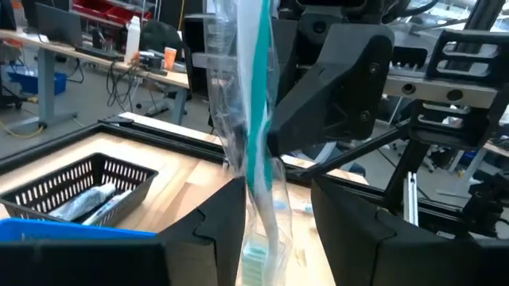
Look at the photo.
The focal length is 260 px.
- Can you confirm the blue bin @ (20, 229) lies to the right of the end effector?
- no
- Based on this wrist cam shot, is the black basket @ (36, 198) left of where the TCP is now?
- yes
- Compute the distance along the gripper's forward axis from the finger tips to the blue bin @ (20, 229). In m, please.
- Still 0.110 m.
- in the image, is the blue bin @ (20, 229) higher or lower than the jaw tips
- The blue bin @ (20, 229) is lower in the image.
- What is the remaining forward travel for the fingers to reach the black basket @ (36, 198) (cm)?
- 17.7 cm in the pointing direction.
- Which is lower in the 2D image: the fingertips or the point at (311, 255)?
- In the 2D image, the point at (311, 255) appears lower than the fingertips.
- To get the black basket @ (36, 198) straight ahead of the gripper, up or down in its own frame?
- Go down.
